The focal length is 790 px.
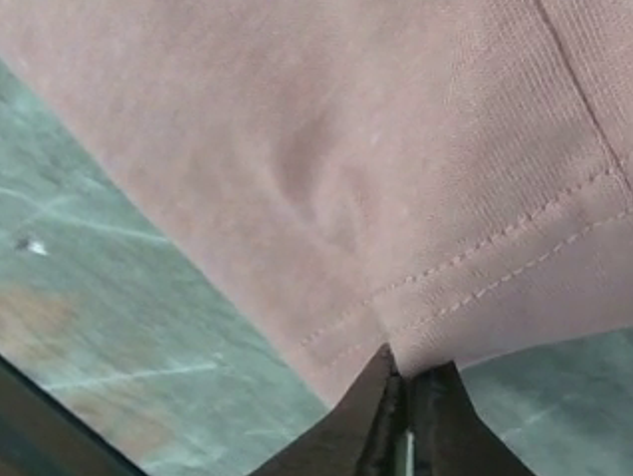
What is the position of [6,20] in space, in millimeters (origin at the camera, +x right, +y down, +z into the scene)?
(-56, -40, 155)

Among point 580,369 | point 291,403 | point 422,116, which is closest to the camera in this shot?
point 422,116

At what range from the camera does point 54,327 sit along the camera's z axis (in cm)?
24.0

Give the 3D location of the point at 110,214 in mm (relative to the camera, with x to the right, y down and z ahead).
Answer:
(-46, -5, 189)

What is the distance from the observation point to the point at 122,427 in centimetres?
26.0

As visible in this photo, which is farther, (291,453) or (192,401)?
(192,401)

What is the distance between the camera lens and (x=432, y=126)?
0.383 feet

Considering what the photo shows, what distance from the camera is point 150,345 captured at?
0.218 meters

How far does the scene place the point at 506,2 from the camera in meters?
0.101

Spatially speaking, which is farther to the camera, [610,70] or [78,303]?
[78,303]

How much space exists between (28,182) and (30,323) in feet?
0.209

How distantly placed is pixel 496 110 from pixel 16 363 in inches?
8.30

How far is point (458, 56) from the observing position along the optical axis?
4.29 inches

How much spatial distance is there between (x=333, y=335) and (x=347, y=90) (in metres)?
0.058

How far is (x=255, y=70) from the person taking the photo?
0.134 metres

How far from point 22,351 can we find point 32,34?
13.7 cm

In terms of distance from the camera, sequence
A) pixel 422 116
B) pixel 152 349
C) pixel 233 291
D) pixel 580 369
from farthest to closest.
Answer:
pixel 152 349
pixel 233 291
pixel 580 369
pixel 422 116

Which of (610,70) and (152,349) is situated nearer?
(610,70)

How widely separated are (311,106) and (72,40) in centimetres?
4.8

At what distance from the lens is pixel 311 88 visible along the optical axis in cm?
13.1

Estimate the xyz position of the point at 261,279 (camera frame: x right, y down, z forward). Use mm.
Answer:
(-11, 9, 166)

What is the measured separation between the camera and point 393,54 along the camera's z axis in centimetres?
11.7

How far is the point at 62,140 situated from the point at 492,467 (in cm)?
13.1
